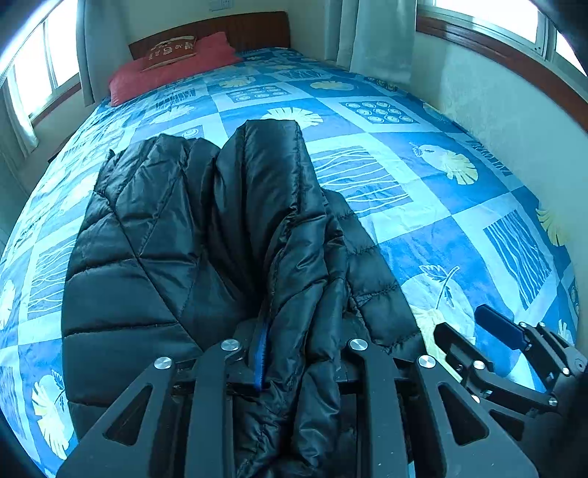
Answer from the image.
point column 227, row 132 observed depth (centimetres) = 39.5
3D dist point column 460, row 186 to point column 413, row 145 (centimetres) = 12.7
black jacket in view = Yes.
